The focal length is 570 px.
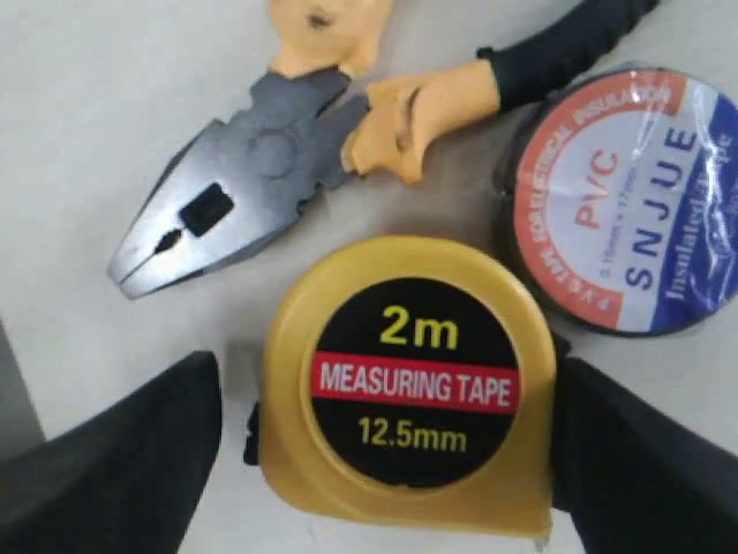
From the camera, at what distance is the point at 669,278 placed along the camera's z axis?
11.4cm

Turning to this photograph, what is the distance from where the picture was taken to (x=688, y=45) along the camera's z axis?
0.127 meters

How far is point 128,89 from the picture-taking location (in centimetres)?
13.1

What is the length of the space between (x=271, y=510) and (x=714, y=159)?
12.6 cm

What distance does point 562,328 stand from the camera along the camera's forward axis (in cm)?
13.4

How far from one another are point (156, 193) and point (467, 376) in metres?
0.074

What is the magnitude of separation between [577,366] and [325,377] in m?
0.049

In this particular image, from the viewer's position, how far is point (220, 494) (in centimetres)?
14.1

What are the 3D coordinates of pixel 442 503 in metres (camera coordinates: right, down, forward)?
(0.015, 0.049, 0.113)

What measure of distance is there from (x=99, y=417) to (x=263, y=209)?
4.9cm

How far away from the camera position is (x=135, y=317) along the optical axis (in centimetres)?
13.7

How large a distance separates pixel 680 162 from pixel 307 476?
96 millimetres

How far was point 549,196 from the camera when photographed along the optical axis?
0.371 ft

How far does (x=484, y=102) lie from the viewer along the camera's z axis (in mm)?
114

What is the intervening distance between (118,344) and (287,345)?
0.166 ft

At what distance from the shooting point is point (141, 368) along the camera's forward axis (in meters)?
0.138

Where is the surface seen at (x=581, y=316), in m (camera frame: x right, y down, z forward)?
(0.043, 0.013, 0.114)

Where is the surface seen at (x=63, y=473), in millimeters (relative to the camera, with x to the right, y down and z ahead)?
(-37, 27, 71)
